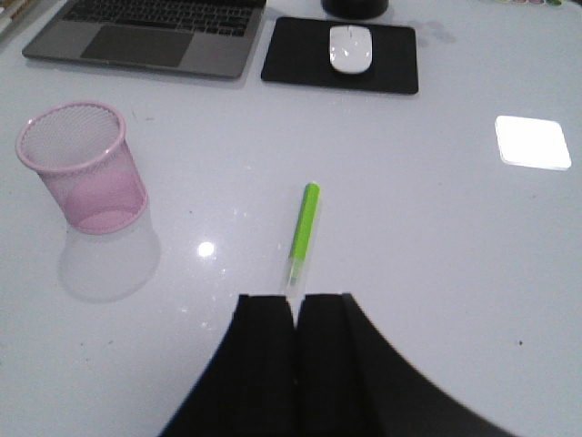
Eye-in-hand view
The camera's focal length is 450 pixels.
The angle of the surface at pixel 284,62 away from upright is 89°.
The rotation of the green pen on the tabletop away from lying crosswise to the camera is 78°.
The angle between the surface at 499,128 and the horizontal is 0°.
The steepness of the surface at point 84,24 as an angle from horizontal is 1°.
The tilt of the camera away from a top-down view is 36°.
